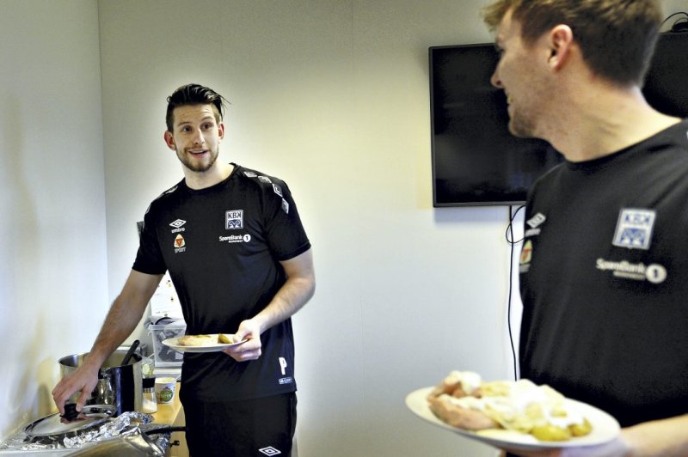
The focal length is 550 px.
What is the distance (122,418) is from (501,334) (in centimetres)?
184

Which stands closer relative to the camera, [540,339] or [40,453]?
[540,339]

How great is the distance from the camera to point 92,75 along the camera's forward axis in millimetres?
2639

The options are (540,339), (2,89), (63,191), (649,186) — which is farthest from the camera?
(63,191)

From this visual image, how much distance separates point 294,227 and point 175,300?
1.10m

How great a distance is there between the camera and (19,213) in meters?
1.91

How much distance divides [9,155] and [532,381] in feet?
5.84

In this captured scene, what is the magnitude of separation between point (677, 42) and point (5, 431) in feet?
10.4

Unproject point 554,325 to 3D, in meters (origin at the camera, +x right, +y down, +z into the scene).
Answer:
(0.38, 0.17, 0.98)

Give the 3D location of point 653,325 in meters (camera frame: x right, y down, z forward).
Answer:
(0.47, 0.15, 0.83)

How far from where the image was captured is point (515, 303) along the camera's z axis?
2758 mm

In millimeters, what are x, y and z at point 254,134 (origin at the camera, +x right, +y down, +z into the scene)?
(-450, -476, 2771)

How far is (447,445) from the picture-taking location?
281 centimetres

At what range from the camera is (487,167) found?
2.70 metres

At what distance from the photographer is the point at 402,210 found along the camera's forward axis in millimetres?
2770

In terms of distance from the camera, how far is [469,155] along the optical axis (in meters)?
2.71

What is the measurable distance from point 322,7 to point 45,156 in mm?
1480

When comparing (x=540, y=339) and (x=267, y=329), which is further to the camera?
(x=267, y=329)

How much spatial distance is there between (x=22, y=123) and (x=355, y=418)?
201 centimetres

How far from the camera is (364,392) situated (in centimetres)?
281

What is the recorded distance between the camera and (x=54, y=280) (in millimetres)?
2141

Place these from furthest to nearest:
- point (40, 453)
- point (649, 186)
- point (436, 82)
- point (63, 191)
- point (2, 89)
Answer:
point (436, 82) → point (63, 191) → point (2, 89) → point (40, 453) → point (649, 186)
